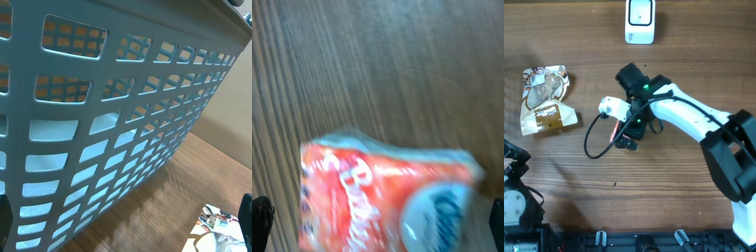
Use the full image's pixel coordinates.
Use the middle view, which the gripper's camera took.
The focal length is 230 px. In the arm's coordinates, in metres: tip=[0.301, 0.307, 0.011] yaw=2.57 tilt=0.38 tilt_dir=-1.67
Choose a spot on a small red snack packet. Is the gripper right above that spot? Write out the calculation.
Small red snack packet: pixel (384, 200)
Where the gripper would land: (380, 208)
Error right in the image ≈ 0.003 m
Error up in the image ≈ 0.009 m
Image right, in the arm's axes = (cos(yaw), sin(yaw)) = (cos(2.57), sin(2.57)) = (-0.841, 0.541)
Image up, in the arm's axes = (-sin(yaw), cos(yaw)) = (-0.541, -0.841)
Move = error right · image right + error up · image up = 0.003 · (-0.841, 0.541) + 0.009 · (-0.541, -0.841) = (-0.007, -0.006) m
Target = tip + move = (0.301, 0.307) + (-0.007, -0.006) = (0.294, 0.301) m
Length of the move = √((-0.007)² + (-0.006)²) = 0.009 m
Lined up (within 0.02 m)? 0.009 < 0.02, so yes
